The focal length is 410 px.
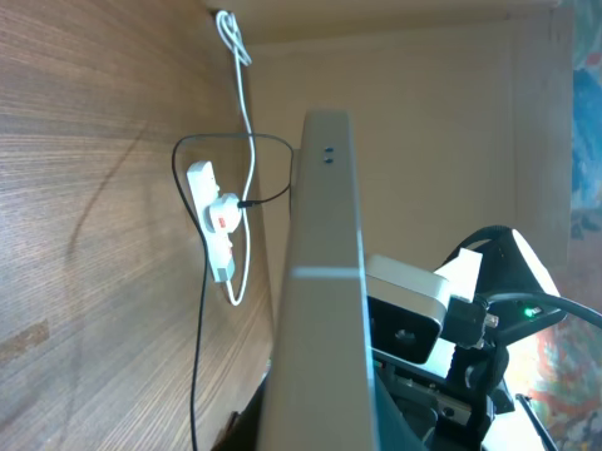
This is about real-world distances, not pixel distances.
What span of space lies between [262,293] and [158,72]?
0.603 metres

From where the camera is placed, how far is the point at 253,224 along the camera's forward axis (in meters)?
0.964

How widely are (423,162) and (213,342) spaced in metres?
0.650

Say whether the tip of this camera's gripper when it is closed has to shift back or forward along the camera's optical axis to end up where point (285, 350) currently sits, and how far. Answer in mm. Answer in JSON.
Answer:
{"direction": "back", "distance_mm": 27}

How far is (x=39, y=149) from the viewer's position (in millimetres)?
328

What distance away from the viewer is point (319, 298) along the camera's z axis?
76mm

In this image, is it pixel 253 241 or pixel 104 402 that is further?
pixel 253 241

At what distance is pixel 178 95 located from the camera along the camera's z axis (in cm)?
59.1

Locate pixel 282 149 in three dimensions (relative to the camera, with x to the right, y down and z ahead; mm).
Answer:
(-43, -187, 1011)

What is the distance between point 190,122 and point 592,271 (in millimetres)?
2810

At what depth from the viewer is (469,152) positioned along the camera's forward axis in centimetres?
97.6

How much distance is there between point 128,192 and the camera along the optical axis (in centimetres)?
44.9

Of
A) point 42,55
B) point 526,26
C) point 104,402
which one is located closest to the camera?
point 42,55

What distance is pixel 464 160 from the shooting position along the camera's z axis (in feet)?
3.221

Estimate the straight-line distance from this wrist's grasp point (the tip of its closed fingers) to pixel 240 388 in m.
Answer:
0.755

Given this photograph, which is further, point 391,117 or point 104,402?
point 391,117

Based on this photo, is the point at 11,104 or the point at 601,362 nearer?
the point at 11,104

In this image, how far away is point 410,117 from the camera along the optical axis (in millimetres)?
971

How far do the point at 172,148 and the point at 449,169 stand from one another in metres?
0.692

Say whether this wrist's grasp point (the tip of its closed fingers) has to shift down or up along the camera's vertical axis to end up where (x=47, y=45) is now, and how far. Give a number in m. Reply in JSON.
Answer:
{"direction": "up", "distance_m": 0.181}

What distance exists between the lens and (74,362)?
0.352 m

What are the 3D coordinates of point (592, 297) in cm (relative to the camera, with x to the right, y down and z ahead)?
(190.7, 47.3, 251.8)

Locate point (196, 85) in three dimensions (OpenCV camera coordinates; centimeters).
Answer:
(-16.6, -22.3, 65.8)

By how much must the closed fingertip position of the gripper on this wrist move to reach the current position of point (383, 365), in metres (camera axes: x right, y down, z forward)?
(0.035, 0.034, 0.100)

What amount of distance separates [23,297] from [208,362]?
0.380 metres

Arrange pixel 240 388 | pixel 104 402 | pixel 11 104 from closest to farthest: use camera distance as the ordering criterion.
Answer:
pixel 11 104
pixel 104 402
pixel 240 388

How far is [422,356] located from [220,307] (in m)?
0.575
